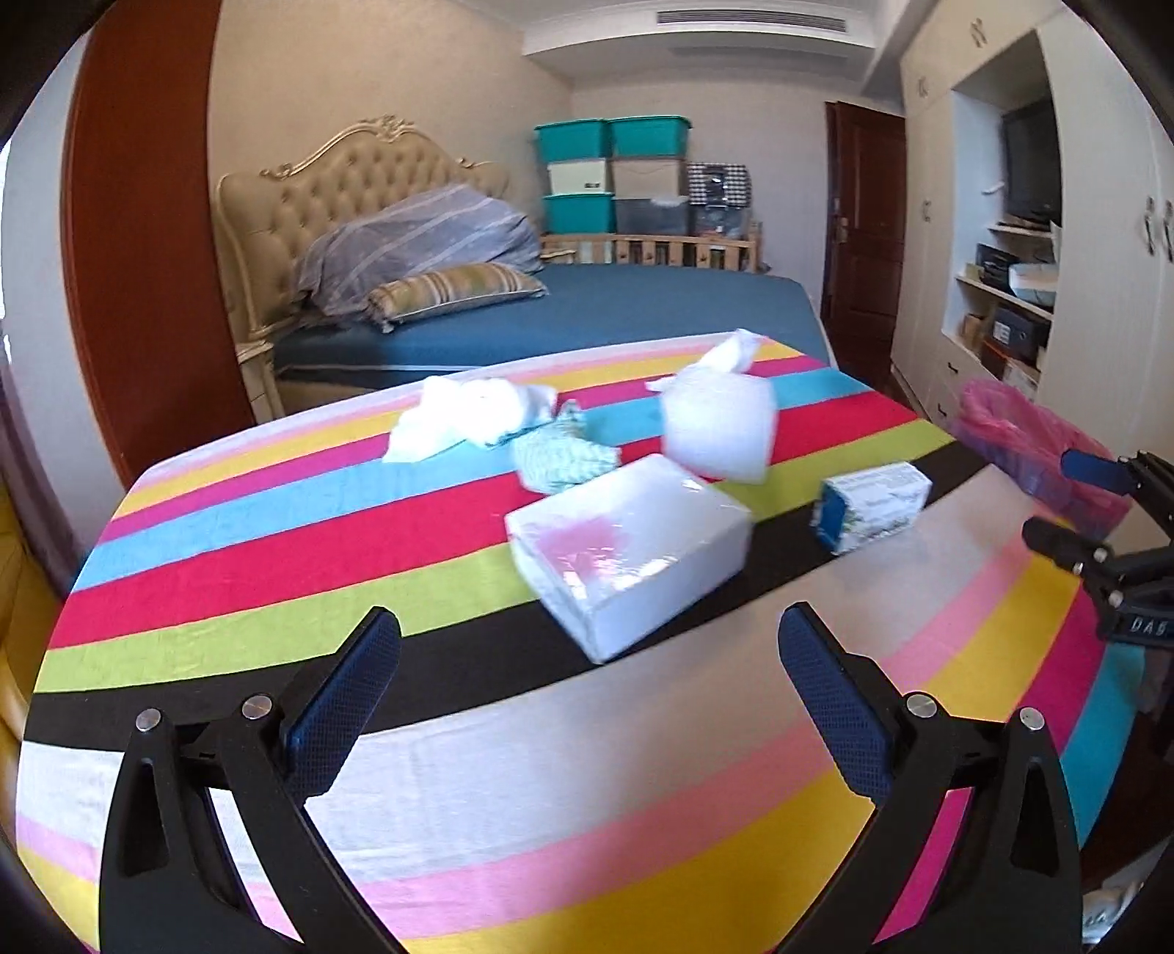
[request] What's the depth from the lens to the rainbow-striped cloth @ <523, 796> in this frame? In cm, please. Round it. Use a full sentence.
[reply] The rainbow-striped cloth @ <523, 796> is at a depth of 13 cm.
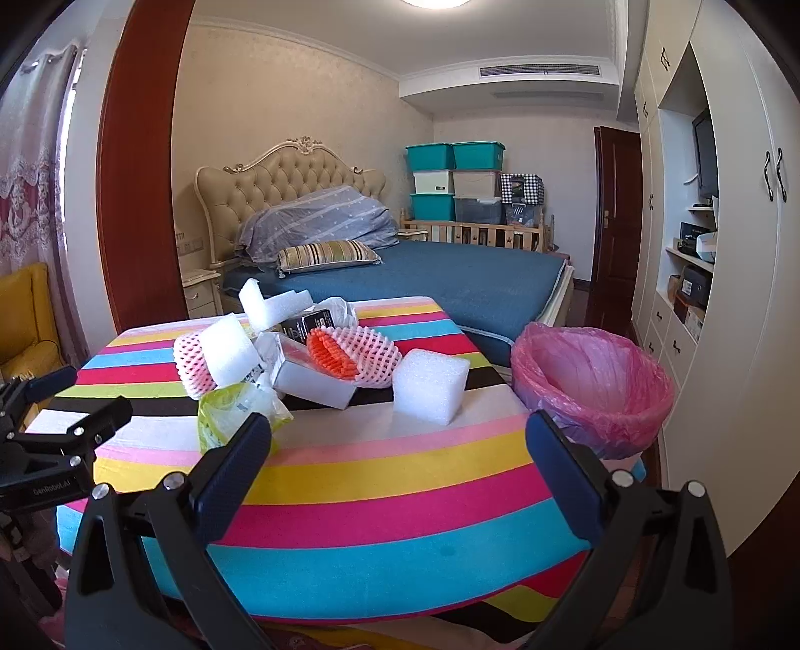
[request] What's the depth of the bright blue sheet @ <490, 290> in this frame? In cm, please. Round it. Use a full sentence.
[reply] The bright blue sheet @ <490, 290> is at a depth of 119 cm.
